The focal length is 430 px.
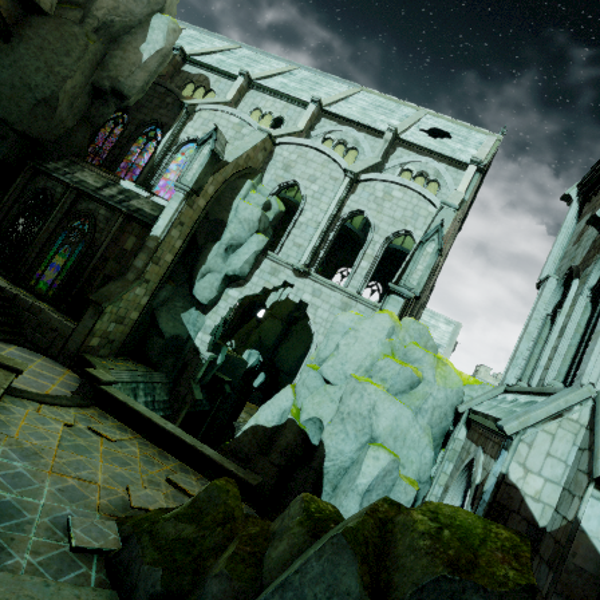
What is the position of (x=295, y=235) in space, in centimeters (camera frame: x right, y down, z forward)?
(-18, -382, 2474)

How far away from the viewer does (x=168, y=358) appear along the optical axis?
24216 mm

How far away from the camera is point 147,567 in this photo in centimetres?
837

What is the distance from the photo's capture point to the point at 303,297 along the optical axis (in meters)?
23.6

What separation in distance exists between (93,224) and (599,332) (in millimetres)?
22677

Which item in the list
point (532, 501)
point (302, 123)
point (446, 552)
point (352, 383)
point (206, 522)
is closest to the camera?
point (446, 552)

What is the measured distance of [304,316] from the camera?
38534 millimetres

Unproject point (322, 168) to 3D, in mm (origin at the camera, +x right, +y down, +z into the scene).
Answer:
(1393, -7929, 25160)

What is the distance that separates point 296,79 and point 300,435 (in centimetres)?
2870

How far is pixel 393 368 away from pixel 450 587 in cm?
975

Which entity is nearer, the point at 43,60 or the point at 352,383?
the point at 352,383

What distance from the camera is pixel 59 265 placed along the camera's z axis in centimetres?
3696

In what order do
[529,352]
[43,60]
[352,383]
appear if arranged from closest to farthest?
[529,352]
[352,383]
[43,60]

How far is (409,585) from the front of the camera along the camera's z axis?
5.86 metres

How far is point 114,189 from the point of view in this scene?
24.0 m

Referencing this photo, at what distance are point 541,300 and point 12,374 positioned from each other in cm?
1768

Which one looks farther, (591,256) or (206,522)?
(591,256)

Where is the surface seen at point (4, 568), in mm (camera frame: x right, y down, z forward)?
(-5018, 4583, 8210)

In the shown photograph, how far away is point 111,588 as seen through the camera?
8896mm

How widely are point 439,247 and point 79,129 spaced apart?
2143 centimetres

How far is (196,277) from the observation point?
2399 centimetres

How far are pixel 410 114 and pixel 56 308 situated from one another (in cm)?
2705

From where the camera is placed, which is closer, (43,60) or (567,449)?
(567,449)
